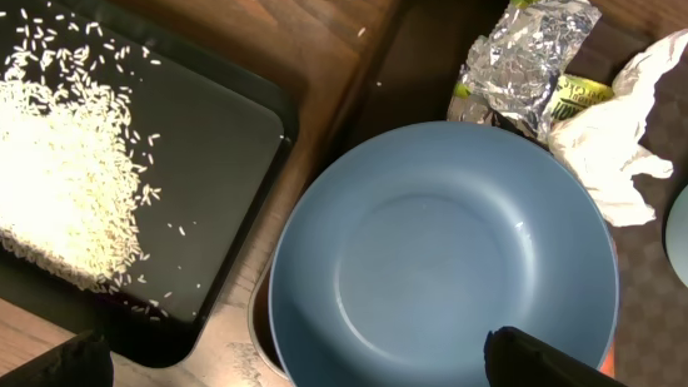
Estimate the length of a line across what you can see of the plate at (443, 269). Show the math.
True size ≈ 19.8 cm
Opposite edges: (270, 276), (618, 276)
Size in pixels = 618 - 270 = 348 px
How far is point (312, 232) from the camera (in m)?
0.253
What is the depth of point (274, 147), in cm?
27.5
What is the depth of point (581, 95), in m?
0.261
